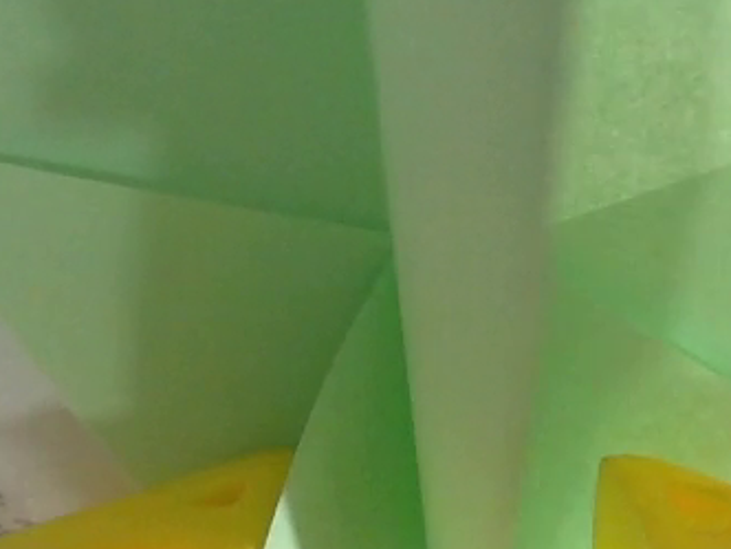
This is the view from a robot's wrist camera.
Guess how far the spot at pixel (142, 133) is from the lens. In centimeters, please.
8.2 cm.

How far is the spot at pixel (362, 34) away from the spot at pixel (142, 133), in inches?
0.9 in or so.

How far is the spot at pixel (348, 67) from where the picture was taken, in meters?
I'd say 0.086 m.

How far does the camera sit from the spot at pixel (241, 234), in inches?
Its depth is about 3.5 in.

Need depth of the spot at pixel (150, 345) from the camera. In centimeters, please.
Maybe 8.8 cm.

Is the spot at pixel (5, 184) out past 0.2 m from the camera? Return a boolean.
false

